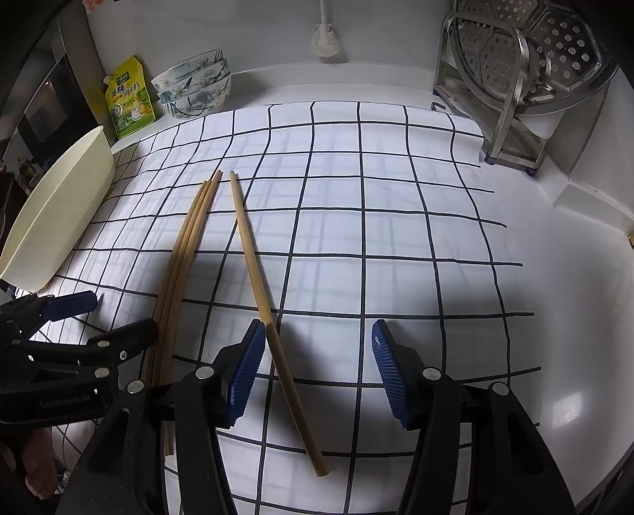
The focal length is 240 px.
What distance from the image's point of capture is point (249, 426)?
0.11 meters

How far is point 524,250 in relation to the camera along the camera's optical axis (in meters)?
0.14

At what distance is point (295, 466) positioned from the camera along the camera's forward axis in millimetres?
96

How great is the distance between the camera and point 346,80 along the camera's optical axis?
318 millimetres

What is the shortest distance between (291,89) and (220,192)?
0.881ft

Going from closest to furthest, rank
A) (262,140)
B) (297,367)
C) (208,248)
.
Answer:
(297,367) → (208,248) → (262,140)

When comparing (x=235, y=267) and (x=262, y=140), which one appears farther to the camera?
(x=262, y=140)

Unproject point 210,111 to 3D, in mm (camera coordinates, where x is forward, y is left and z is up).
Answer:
(282, 162, 237)

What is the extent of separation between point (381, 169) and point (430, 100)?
0.802 feet

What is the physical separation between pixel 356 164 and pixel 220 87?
24.8 centimetres

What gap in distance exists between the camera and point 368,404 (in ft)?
0.36

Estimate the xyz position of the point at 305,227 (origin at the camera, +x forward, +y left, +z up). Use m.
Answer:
(0.169, 0.009, 0.030)

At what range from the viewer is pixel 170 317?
0.14m

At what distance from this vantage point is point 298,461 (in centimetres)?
9.8

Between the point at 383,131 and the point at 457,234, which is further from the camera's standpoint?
the point at 383,131

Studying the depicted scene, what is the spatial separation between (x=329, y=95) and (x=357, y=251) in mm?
288

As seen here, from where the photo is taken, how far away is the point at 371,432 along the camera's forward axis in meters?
0.10

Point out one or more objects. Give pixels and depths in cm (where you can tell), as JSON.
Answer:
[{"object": "cream bowl", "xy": [59, 214]}, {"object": "yellow packet", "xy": [128, 99]}, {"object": "single chopstick", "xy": [258, 277], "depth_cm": 15.0}, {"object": "steel rack", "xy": [511, 103]}]
